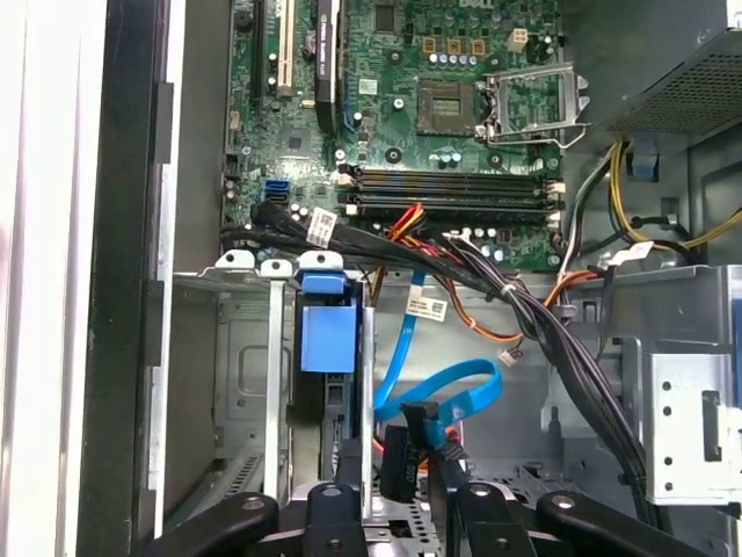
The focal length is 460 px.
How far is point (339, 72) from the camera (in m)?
0.266
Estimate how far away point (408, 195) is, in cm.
32.1
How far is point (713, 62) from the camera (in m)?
0.229
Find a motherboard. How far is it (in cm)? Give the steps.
Position in the image: (375, 107)
Edge pixels: (228, 116), (557, 136)
Span in pixels = sqrt((557 - 228)^2 + (136 - 116)^2) = 330 px
Physical span: about 23.6 cm
Depth = focal length * physical span / span in pixels = 460 * 23.6 / 330 = 32.9 cm
